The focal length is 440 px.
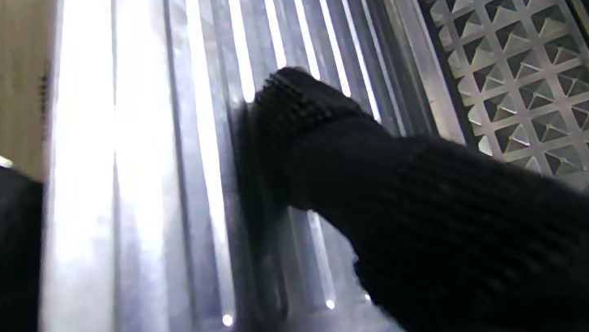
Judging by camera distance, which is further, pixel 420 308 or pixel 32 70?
pixel 32 70

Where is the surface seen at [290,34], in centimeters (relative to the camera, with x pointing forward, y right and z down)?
(13.1, -0.1, -4.0)

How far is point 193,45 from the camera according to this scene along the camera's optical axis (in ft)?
0.326

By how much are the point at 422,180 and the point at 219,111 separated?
5.1 cm

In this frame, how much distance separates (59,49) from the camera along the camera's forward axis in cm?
7.1

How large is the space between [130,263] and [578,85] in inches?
10.58

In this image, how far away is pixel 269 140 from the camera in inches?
3.89

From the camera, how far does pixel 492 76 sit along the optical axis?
28.5cm

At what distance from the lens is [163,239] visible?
79 millimetres

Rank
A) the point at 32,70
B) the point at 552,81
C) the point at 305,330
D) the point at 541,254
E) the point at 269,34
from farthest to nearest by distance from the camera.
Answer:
the point at 552,81, the point at 32,70, the point at 269,34, the point at 305,330, the point at 541,254

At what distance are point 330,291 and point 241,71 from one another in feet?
0.188

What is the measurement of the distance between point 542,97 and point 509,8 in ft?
0.200

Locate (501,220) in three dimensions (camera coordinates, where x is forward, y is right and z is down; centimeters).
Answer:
(5.8, 2.6, 0.7)

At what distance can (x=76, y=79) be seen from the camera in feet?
0.236

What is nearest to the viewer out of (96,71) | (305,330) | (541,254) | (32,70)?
(541,254)

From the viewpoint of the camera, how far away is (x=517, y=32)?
0.908 ft

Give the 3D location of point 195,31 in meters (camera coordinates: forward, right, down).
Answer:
(0.101, -0.023, -0.032)

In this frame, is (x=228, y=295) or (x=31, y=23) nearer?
(x=228, y=295)

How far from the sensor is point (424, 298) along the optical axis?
64 millimetres

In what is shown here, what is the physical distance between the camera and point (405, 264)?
6.5cm

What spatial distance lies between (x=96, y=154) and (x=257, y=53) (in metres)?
0.057
